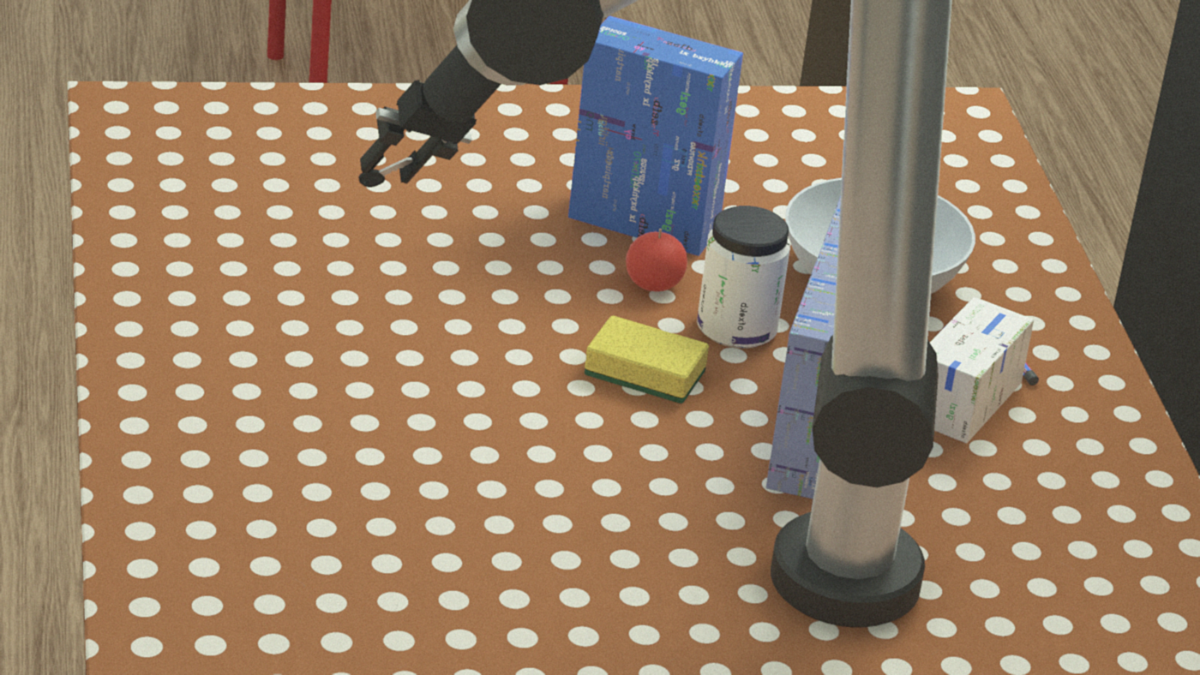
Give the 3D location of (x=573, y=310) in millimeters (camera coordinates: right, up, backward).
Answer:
(-26, 27, -3172)

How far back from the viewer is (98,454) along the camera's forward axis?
2900 mm

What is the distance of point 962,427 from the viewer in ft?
9.964

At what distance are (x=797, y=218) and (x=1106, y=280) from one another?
5.804ft

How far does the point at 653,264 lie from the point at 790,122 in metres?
0.417

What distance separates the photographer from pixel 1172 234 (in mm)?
3655

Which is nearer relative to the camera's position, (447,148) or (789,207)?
(447,148)

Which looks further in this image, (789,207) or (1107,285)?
(1107,285)

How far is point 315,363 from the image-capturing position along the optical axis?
10.015 feet

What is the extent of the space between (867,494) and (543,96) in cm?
92.3

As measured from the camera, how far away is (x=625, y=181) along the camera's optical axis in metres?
3.266

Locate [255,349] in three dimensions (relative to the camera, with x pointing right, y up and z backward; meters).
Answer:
(-0.330, -0.012, -3.062)

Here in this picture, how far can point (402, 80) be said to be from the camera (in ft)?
17.243

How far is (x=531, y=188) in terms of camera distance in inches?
132.25

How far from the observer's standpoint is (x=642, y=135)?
3.231 meters

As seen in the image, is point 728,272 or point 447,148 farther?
point 728,272

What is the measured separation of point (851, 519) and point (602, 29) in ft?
2.265

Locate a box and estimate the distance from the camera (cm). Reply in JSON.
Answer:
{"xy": [978, 366], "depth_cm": 301.9}
